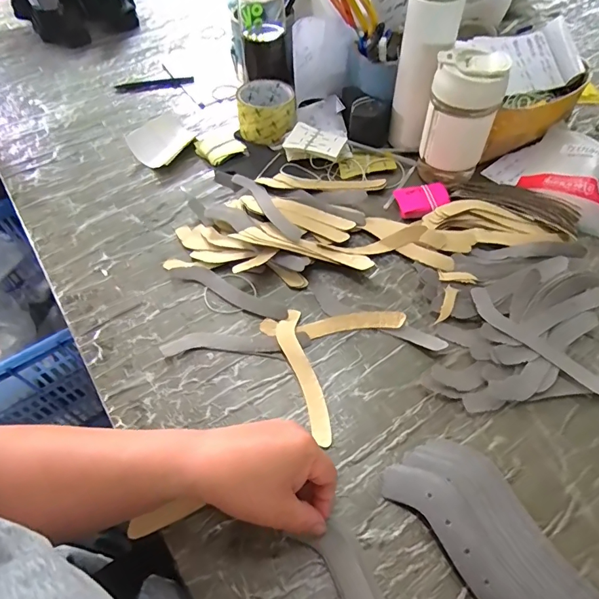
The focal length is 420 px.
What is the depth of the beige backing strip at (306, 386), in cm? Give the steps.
Edge pixels: (288, 310), (327, 448)
Actual span ≈ 14.4 cm
Span in the image = √((327 − 288)² + (448 − 310)²) = 143 px
Distance from the camera = focal length × actual span ÷ span in the image = 420 × 14.4 ÷ 143 = 42.3 cm
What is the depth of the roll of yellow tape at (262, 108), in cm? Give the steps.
Edge pixels: (266, 79), (266, 146)
Actual span ≈ 10.4 cm
Span in the image = 146 − 79 = 67 px
Distance from the camera = focal length × actual span ÷ span in the image = 420 × 10.4 ÷ 67 = 65.2 cm
